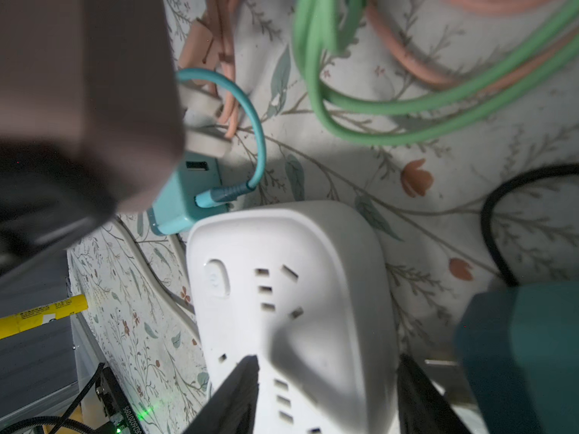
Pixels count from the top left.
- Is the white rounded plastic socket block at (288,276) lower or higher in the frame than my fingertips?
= higher
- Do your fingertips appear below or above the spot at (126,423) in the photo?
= above
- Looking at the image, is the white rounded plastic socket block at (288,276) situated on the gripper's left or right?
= left
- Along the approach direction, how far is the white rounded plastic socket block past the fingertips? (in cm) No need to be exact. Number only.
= 1
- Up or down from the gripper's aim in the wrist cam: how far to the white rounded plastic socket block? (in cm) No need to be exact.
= up: 3
